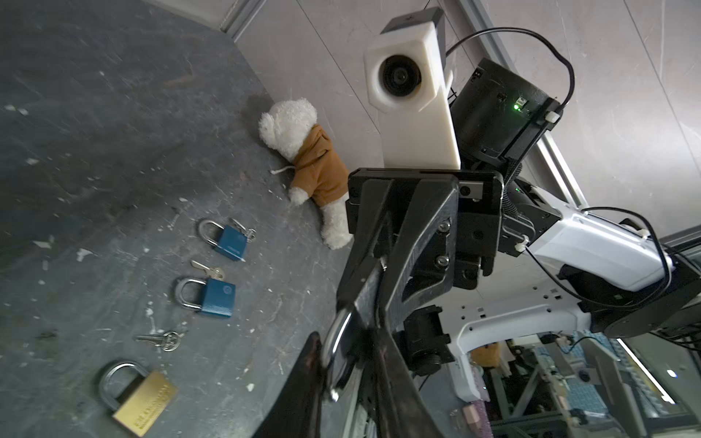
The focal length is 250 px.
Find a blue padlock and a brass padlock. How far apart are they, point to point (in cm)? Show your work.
Blue padlock: at (217, 291), depth ≈ 28.2 cm
Brass padlock: at (137, 414), depth ≈ 19.2 cm
Offset in the image plane ≈ 6.3 cm
Depth offset = 28.2 - 19.2 = 9.0 cm
Distance = √(offset in the image plane² + depth offset²) = √(6.3² + 9.0²) = 11.0 cm
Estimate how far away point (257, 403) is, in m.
0.273
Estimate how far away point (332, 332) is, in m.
0.082
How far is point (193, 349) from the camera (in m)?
0.249
